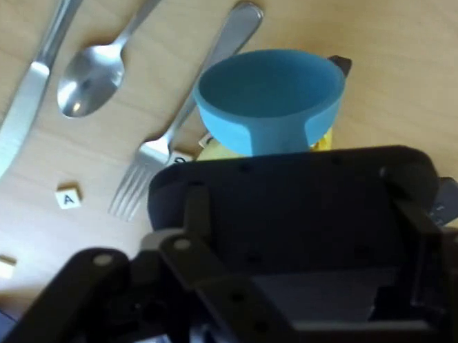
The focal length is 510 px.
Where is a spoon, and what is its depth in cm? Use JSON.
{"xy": [94, 77], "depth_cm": 39.4}
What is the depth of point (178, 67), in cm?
40.3
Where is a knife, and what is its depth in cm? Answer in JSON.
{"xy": [35, 79], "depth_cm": 40.2}
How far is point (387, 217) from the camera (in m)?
0.148
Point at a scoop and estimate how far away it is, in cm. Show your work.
Pixel: (270, 86)
Opposite edges: (197, 108), (342, 96)
Size in the image = sqrt((342 - 197)^2 + (108 - 96)^2) = 145 px
Physical size: about 6.1 cm
Distance = focal length * physical size / size in the image = 510 * 6.1 / 145 = 21.5 cm
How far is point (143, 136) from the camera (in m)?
0.433
